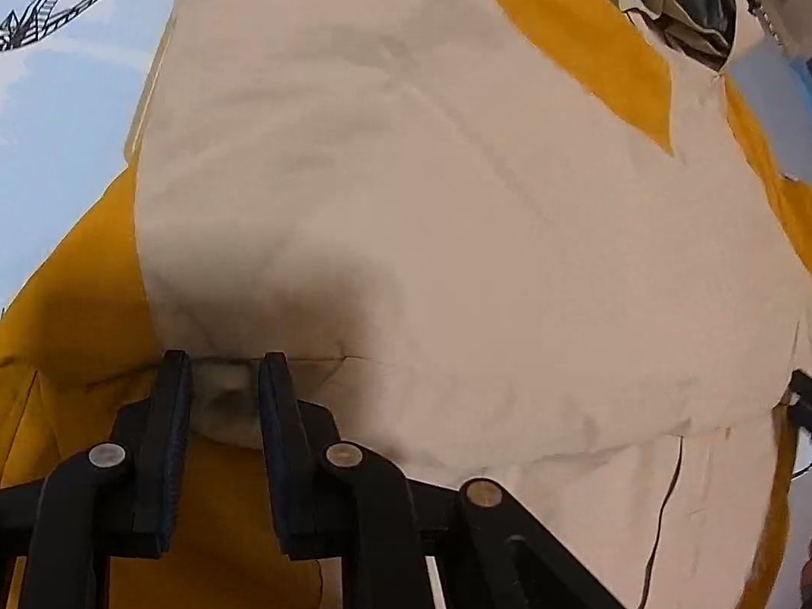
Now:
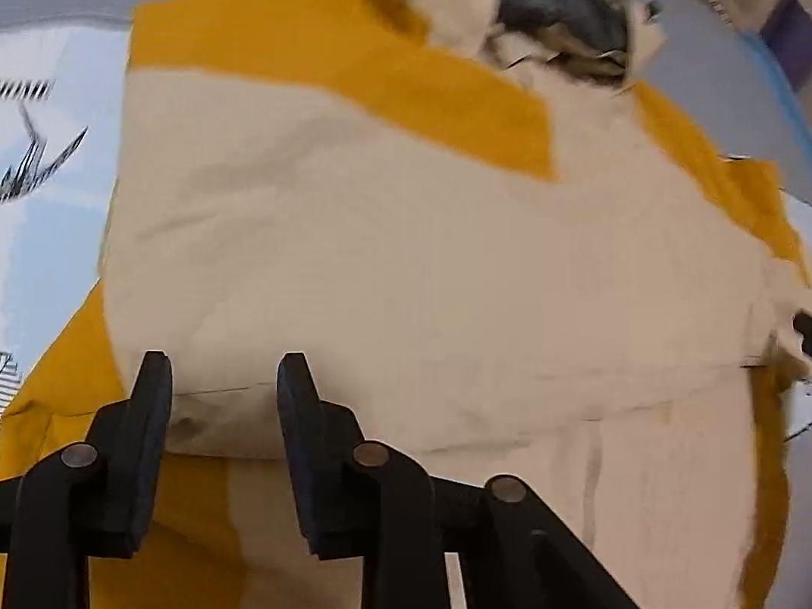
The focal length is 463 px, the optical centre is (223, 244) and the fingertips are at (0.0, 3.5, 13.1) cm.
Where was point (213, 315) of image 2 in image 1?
[292, 237]
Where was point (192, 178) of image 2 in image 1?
[278, 43]
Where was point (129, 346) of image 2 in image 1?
[165, 273]
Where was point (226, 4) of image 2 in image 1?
out of view
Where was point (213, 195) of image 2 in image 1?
[304, 69]
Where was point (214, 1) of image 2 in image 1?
out of view
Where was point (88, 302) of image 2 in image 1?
[108, 197]
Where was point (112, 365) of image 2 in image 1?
[140, 297]
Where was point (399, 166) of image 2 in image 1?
[534, 85]
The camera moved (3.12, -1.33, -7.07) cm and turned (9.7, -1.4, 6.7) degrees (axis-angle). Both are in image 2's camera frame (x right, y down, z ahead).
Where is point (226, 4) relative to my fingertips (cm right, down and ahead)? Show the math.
Same point in image 1: out of view, so can't triangulate
Estimated depth: about 26.1 cm
Right of the camera: about 0.2 cm
Down from the camera: about -15.0 cm
From the fingertips = (right, down, depth) - fingertips = (0.2, -15.0, 26.1) - (0.0, 3.5, 13.1) = (0.2, -18.5, 13.0) cm
If I closed now, would that point be between the fingertips? no
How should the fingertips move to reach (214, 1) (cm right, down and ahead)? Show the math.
Same point in image 1: out of view, so can't triangulate
Estimated depth: about 26.3 cm
Right of the camera: about -0.6 cm
Down from the camera: about -15.3 cm
From the fingertips = (right, down, depth) - fingertips = (-0.6, -15.3, 26.3) - (0.0, 3.5, 13.1) = (-0.6, -18.8, 13.2) cm
If I closed now, would that point be between the fingertips? no
